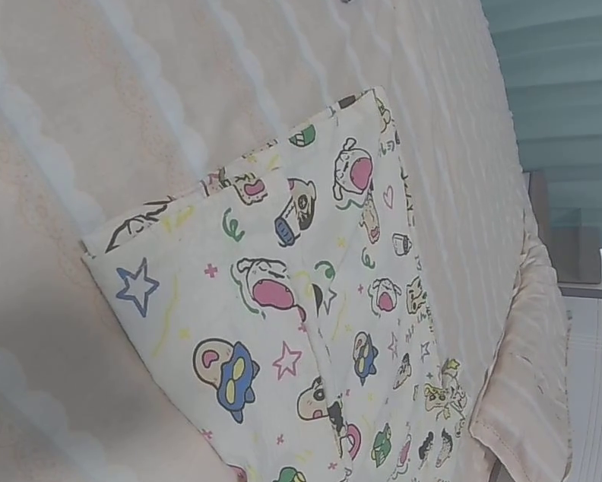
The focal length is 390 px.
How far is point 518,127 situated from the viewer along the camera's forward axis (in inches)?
59.58

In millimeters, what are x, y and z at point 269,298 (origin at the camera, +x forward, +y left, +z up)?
(249, 20, -36)

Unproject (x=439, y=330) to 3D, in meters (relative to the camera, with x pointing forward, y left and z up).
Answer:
(0.528, -0.192, -0.115)

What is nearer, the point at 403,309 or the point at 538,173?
the point at 403,309

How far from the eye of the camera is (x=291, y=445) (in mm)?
263

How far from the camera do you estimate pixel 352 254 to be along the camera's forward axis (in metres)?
0.347

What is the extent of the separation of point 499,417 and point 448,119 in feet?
1.907

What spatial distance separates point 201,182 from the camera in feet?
0.744

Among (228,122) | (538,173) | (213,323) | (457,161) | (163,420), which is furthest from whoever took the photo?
(538,173)

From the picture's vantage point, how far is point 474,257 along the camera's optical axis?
2.269ft

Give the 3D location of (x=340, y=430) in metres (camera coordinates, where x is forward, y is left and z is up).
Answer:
(0.305, -0.038, -0.155)

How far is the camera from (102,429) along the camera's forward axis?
159 millimetres

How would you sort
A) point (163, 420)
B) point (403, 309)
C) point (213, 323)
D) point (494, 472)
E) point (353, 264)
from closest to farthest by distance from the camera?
point (163, 420), point (213, 323), point (353, 264), point (403, 309), point (494, 472)

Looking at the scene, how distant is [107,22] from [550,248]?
1.791m

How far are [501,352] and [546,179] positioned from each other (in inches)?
43.27

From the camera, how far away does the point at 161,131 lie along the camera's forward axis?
20.7 cm

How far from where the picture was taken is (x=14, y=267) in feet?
0.455

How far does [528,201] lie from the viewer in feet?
4.218

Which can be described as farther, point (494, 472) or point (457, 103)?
point (494, 472)

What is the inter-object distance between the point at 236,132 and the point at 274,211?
56 millimetres

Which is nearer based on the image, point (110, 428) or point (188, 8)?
point (110, 428)

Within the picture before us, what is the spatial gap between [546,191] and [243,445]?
1810mm

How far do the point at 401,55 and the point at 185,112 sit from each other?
35.1cm
